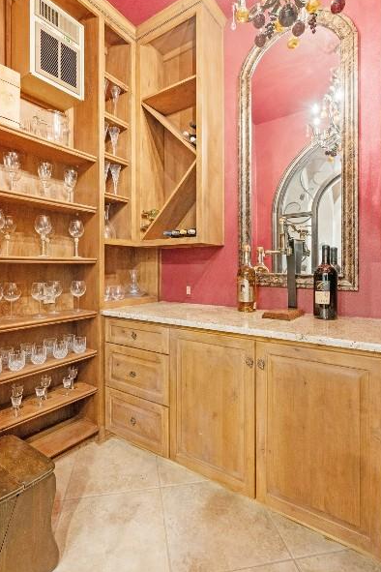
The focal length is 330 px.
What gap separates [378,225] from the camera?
6.05ft

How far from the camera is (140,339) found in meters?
2.13

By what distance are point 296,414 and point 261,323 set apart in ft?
1.51

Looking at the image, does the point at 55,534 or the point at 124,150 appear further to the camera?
the point at 124,150

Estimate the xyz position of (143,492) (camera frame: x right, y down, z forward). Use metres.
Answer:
(-0.26, 1.12, 1.86)

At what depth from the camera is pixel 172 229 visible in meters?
2.66

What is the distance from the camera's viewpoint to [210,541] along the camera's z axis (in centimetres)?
155

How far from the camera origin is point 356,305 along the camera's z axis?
193 centimetres

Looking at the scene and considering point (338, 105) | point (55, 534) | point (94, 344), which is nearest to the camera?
point (55, 534)

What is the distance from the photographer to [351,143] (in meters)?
1.87

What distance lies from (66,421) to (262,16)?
266 centimetres

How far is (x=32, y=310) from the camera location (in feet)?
7.15

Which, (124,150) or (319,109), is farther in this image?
(124,150)

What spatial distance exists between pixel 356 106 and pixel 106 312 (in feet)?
6.63

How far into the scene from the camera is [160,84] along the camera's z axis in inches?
105

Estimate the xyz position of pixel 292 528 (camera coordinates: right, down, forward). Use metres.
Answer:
(0.48, 1.13, 1.62)

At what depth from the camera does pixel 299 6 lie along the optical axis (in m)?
1.26

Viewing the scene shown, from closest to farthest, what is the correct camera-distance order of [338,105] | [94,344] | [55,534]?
[55,534]
[338,105]
[94,344]

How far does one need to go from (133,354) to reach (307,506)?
4.03 ft

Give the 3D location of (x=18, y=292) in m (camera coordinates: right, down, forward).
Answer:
(-1.07, 0.04, 2.02)

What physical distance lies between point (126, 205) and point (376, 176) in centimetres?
174

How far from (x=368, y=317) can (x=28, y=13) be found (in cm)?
265

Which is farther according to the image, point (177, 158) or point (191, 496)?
point (177, 158)
